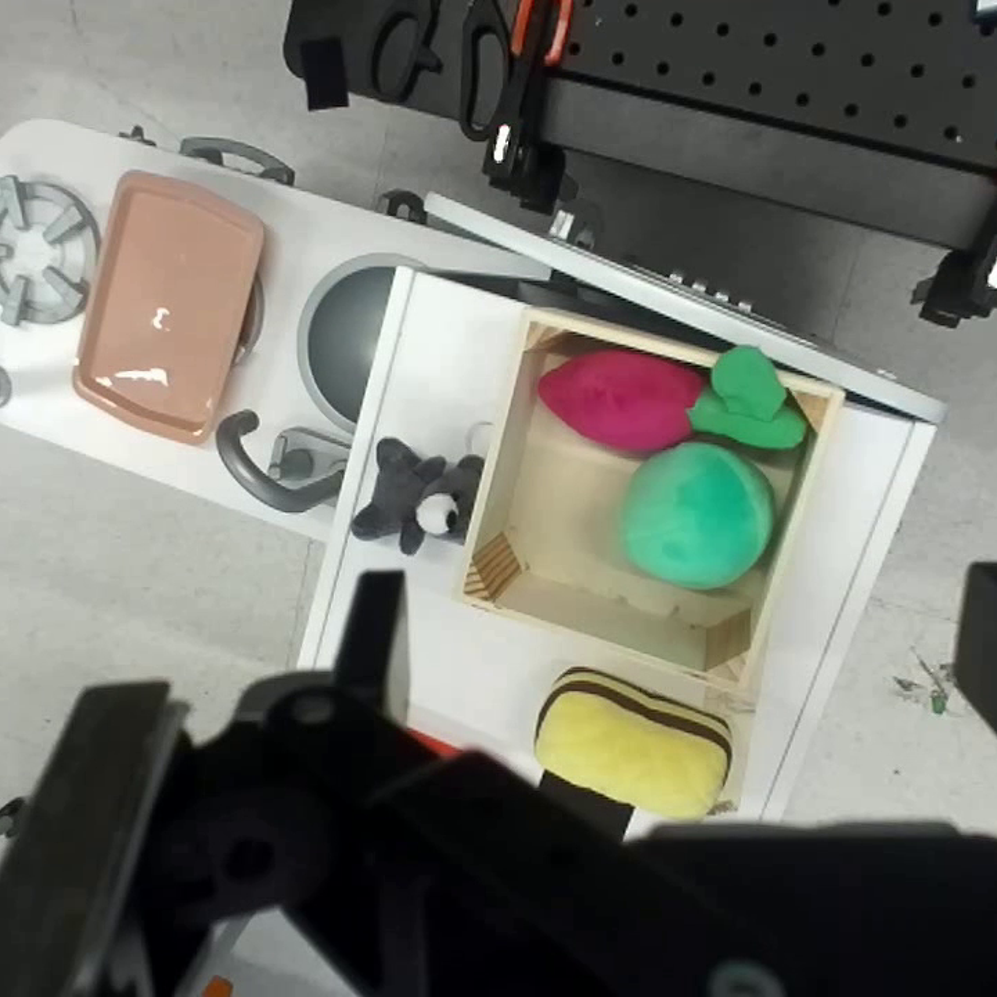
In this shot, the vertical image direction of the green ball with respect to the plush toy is up.
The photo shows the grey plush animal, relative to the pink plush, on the left.
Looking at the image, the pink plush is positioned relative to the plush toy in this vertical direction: up.
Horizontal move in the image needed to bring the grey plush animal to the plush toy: right.
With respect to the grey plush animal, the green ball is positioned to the right in the frame.
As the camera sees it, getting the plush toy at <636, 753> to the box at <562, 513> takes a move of 3.1 centimetres to the left, 10.7 centimetres up and 3.9 centimetres forward.
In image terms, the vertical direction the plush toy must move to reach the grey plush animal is up.
